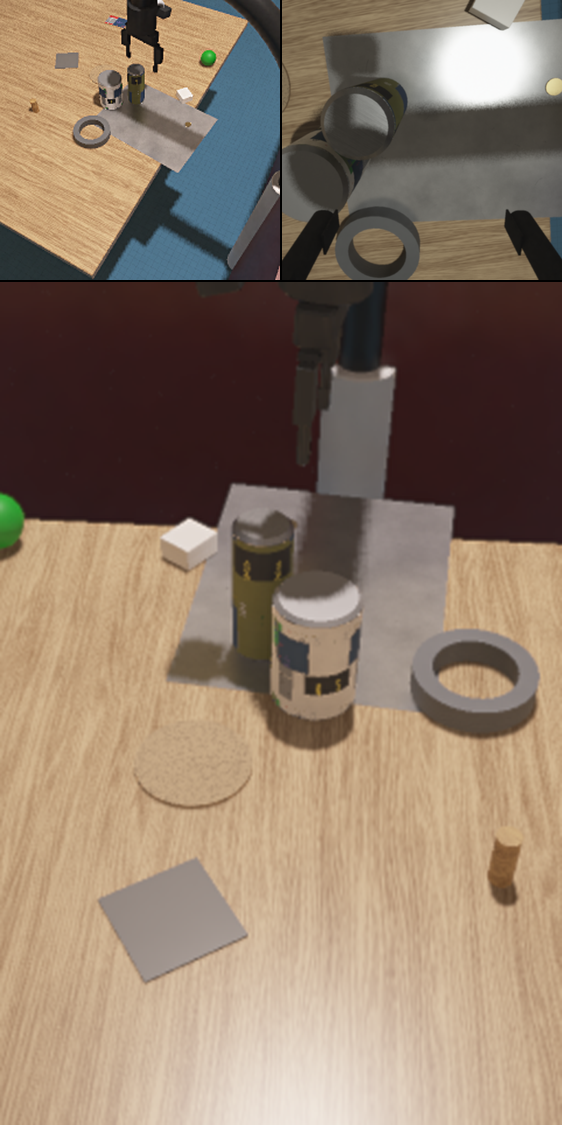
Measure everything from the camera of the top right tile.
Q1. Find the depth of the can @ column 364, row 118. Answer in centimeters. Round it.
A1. It's roughly 18 centimeters from the lens.

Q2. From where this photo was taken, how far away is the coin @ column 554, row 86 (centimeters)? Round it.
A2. 30 centimeters.

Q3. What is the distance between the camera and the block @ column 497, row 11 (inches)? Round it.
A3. Somewhere near 10 inches.

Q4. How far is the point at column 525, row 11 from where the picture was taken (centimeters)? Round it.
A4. 28 centimeters, roughly.

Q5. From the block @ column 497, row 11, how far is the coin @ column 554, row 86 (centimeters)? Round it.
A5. Around 11 centimeters.

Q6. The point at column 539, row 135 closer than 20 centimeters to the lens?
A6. No.

